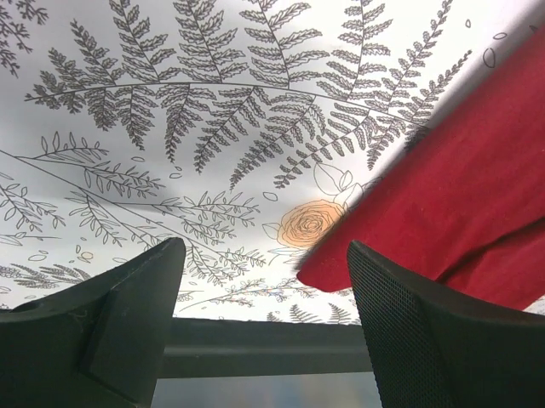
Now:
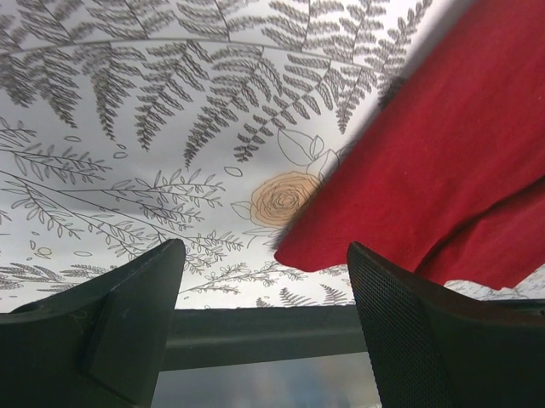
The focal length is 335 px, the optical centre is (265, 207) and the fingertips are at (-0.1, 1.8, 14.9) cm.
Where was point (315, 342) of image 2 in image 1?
[314, 360]
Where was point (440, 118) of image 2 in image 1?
[456, 163]
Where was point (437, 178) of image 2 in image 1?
[449, 214]
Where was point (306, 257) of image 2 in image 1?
[324, 277]
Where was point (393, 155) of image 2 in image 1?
[413, 192]
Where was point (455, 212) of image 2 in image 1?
[464, 243]
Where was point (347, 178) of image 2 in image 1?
[370, 209]
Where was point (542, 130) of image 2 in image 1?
[539, 178]
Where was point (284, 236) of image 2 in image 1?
[305, 257]
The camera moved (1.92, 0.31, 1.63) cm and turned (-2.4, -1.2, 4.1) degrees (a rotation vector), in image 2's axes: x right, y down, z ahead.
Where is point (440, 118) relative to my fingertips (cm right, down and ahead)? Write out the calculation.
Same point in image 1: (456, 163)
Lens distortion: small
Without the rotation = (456, 163) rotated by (2.4, 1.2, -4.1) degrees = (463, 134)
Parallax in x = 463 - 440 = 23 px
Pixels from centre = 463 - 265 = 198 px
Depth = (focal length * move right - pixels from centre * move ahead) / parallax = (335 * 1.92 - 198 * 1.63) / 23 = (643.2 - 322.74) / 23 = 320.46 / 23 = 13.9 cm
Right of the camera = (x - centre x) * depth / focal length = (440 - 265) * 13.9 / 335 = 7.3 cm
Down from the camera = (y - centre y) * depth / focal length = (118 - 207) * 13.9 / 335 = -3.7 cm
From the fingertips = (right, down, depth) - fingertips = (7.3, -3.7, 13.9) - (-0.1, 1.8, 14.9) = (7.4, -5.5, -1.0) cm
Between the fingers? no
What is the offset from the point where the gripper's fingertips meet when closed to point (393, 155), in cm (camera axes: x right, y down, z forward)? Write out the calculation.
Same point in image 1: (413, 192)
Lens distortion: small
Without the rotation = (413, 192) rotated by (2.4, 1.2, -4.1) degrees = (420, 167)
Parallax in x = 420 - 393 = 27 px
Pixels from centre = 420 - 265 = 155 px
Depth = (focal length * move right - pixels from centre * move ahead) / parallax = (335 * 1.92 - 155 * 1.63) / 27 = (643.2 - 252.65) / 27 = 390.55 / 27 = 14.5 cm
Right of the camera = (x - centre x) * depth / focal length = (393 - 265) * 14.5 / 335 = 5.5 cm
Down from the camera = (y - centre y) * depth / focal length = (155 - 207) * 14.5 / 335 = -2.3 cm
From the fingertips = (right, down, depth) - fingertips = (5.5, -2.3, 14.5) - (-0.1, 1.8, 14.9) = (5.6, -4.1, -0.4) cm
Between the fingers? no
